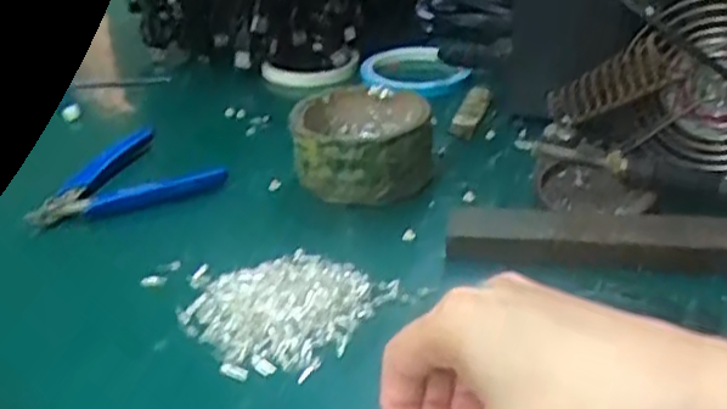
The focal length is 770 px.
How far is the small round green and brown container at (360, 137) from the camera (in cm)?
49.2
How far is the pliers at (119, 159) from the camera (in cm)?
50.5
